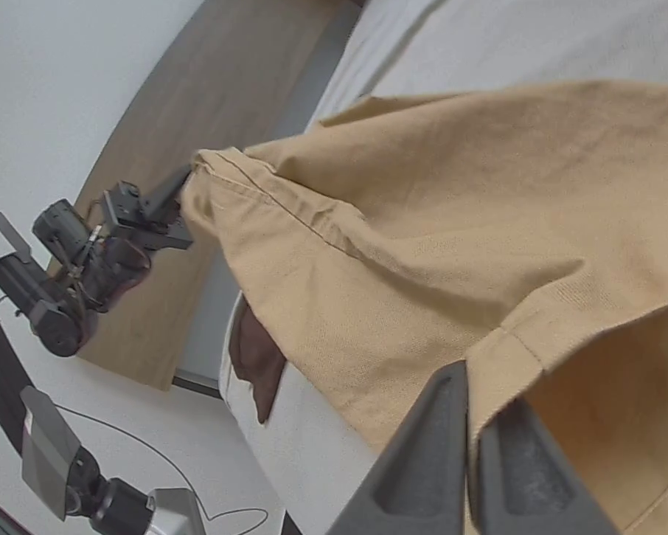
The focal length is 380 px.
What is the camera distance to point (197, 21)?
1.06 metres

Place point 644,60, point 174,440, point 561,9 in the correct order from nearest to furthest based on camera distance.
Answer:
point 644,60, point 561,9, point 174,440

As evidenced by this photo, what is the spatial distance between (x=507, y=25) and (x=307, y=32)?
3.410ft

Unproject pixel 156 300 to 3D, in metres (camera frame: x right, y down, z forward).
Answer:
(-0.455, 0.097, 1.015)

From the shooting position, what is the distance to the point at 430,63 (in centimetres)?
47.0

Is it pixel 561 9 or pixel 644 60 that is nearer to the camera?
pixel 644 60

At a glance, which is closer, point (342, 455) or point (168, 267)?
point (342, 455)

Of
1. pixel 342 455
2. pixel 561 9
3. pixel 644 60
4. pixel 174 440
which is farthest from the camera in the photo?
pixel 174 440

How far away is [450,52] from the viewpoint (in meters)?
0.42

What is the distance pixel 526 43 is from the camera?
10.98 inches

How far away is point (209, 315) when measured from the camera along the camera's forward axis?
1062mm

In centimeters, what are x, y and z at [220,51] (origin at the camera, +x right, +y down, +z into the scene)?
(-38.4, -62.2, 107.9)

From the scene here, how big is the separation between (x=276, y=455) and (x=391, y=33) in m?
0.80

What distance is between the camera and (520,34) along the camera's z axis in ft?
0.96

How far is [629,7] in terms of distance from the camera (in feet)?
0.56

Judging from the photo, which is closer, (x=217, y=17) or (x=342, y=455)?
(x=342, y=455)

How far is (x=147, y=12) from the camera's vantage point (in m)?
1.03

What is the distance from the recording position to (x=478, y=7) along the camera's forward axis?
0.40 metres

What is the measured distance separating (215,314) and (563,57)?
1011mm

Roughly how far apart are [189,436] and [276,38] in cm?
116.9

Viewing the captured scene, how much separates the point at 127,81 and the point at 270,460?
1032 millimetres

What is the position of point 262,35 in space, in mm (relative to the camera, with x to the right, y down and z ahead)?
(-274, -712, 1119)

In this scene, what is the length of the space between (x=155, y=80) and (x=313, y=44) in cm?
52.0
